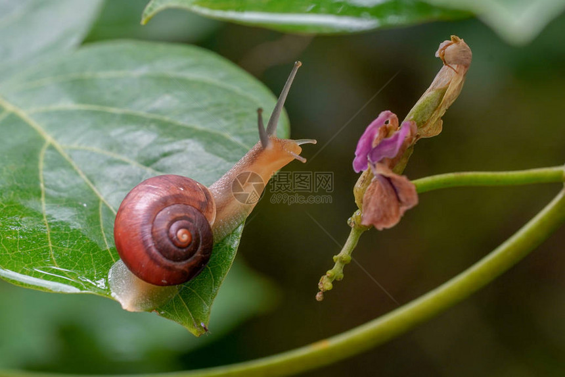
Could you tell me the width of the green stem at (340, 260)? 0.2 centimeters
How far is the green stem at (340, 260) away from the snail at (189, 218)? 2.9 centimeters
Find the true width of the snail. 1.4 centimeters
Measure the width of the withered flower at (381, 165) from the image. 0.8 centimeters
Let's figure out how wide the brown spiral shell is. 1.7 centimeters
what length is the withered flower at (381, 165) 1.6 centimeters
Let me know the length of the snail. 4.5 centimeters
Tell me how far it is between the withered flower at (381, 165) and the brown spiral shell at (166, 229). 3.6 centimeters
